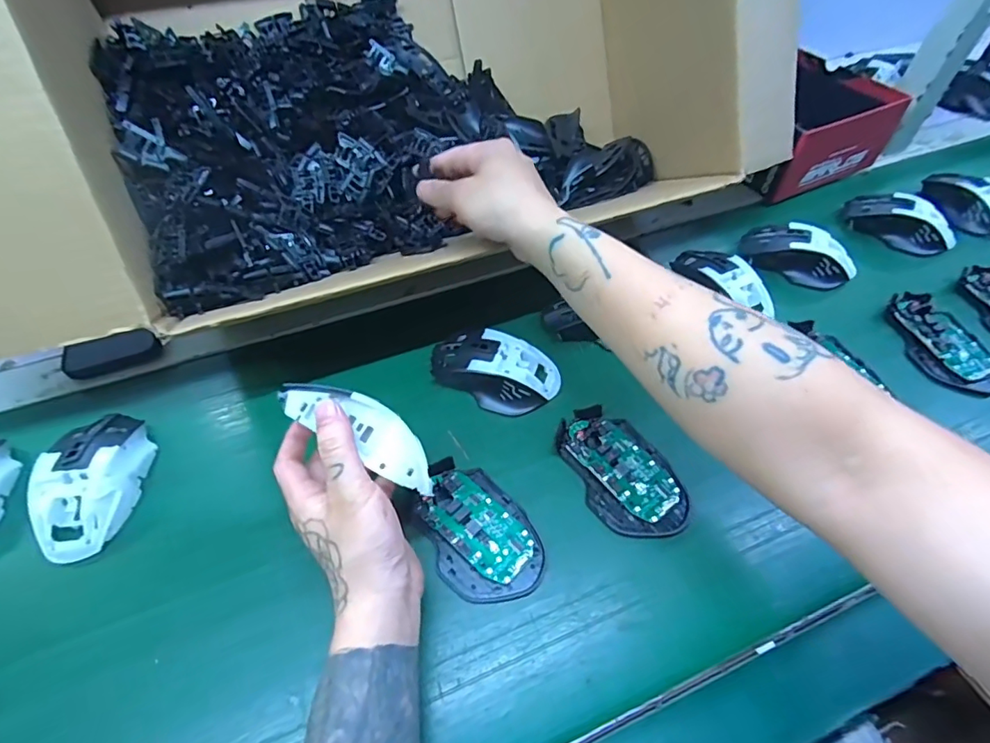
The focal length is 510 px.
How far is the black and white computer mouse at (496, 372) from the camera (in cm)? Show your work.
Endpoints: (443, 341), (550, 400)
Physical size: about 11.0 cm
Size in the image = sqrt((550 - 443)^2 + (400 - 341)^2) = 122 px
Depth = focal length * physical size / size in the image = 510 * 11.0 / 122 = 46.0 cm
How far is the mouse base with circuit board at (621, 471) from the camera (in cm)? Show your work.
Endpoints: (574, 411), (674, 535)
Physical size: about 12.8 cm
Size in the image = sqrt((674 - 574)^2 + (535 - 411)^2) = 159 px
Depth = focal length * physical size / size in the image = 510 * 12.8 / 159 = 41.1 cm
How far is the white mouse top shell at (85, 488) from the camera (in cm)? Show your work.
Endpoints: (92, 423), (92, 557)
Physical size: about 10.2 cm
Size in the image = 557 - 423 = 134 px
Depth = focal length * physical size / size in the image = 510 * 10.2 / 134 = 38.8 cm
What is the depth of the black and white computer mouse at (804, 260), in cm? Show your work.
Endpoints: (749, 230), (853, 277)
Physical size: about 12.3 cm
Size in the image = sqrt((853 - 749)^2 + (277 - 230)^2) = 114 px
Depth = focal length * physical size / size in the image = 510 * 12.3 / 114 = 55.0 cm
